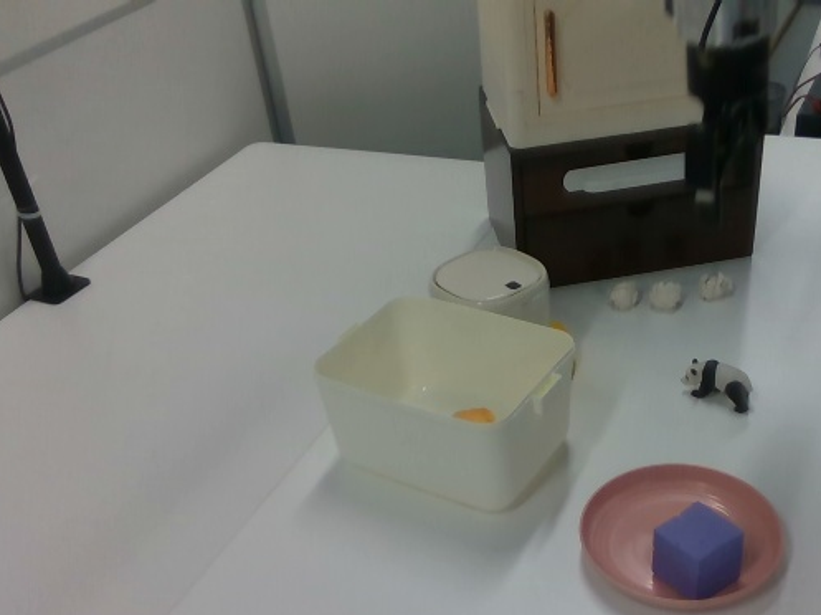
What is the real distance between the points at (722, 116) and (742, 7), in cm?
10.0
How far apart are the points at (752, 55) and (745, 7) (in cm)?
4.7
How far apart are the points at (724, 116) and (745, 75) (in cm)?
4.2
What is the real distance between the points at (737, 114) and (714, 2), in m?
0.123
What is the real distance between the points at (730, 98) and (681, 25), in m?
0.078
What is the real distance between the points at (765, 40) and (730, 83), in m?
0.053
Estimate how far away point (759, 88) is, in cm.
91.8
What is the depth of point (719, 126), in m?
0.929
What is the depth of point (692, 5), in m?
0.875
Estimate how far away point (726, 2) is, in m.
0.859
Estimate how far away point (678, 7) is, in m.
0.898
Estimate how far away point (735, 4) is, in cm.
86.0
